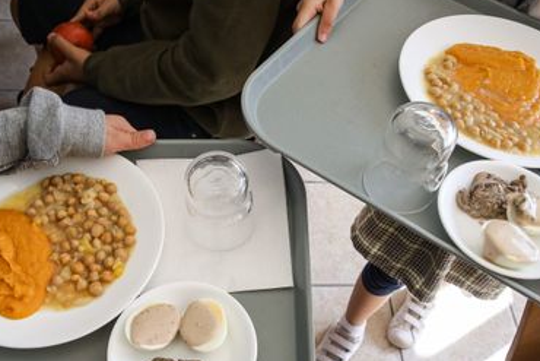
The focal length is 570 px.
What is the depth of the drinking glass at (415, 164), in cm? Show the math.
Edges: (434, 105), (383, 208)
Real size ≈ 19.0 cm
Apparent size = √((434 − 383)² + (208 − 105)²) = 115 px
Depth = focal length × real size ÷ apparent size = 570 × 19.0 ÷ 115 = 94.2 cm
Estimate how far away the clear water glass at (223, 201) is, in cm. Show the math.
Edges: (219, 150), (219, 251)
Real size ≈ 16.3 cm
Apparent size = 251 − 150 = 101 px
Depth = focal length × real size ÷ apparent size = 570 × 16.3 ÷ 101 = 92.0 cm
